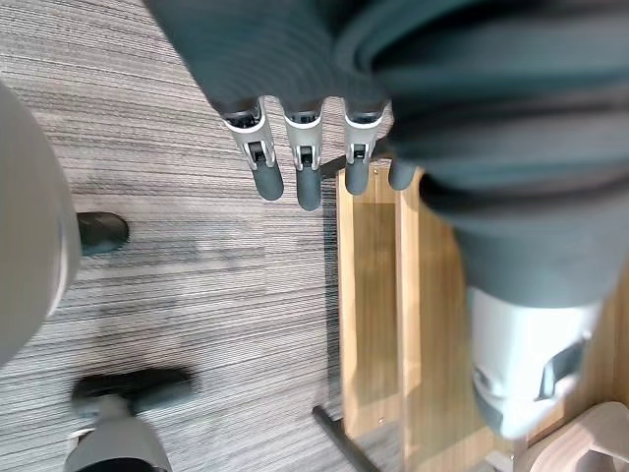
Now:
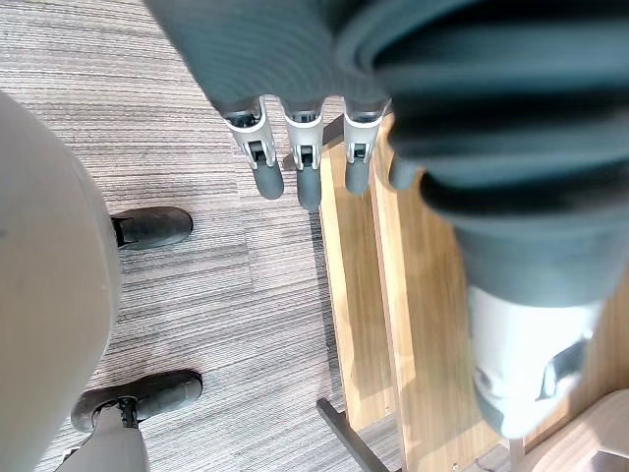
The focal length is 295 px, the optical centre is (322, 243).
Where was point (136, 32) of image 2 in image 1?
hidden
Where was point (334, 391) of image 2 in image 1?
[331, 399]
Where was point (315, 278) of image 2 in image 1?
[325, 286]
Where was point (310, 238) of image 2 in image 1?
[323, 248]
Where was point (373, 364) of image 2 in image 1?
[373, 373]
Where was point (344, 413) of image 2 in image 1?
[340, 421]
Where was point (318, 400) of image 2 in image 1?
[314, 407]
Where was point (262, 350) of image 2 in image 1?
[268, 352]
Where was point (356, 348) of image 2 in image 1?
[358, 356]
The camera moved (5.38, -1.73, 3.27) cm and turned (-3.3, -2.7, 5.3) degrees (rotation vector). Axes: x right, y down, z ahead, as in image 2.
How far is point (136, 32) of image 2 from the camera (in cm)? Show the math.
Match in image 1: hidden, so can't triangulate
Estimated depth ≈ 47.2 cm
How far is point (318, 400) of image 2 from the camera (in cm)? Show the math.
Match in image 1: (314, 407)
Lens distortion: small
With the camera's turn undone = (314, 407) rotated by (3.3, 2.7, -5.3) degrees = (342, 385)
Parallax in x = 342 - 318 = 24 px
Pixels from centre = 342 - 322 = 20 px
Depth = (focal length · move right - pixels from centre · move ahead) / parallax = (295 · 5.38 - 20 · 3.27) / 24 = (1587.1 - 65.4) / 24 = 1521.7 / 24 = 63.4 cm
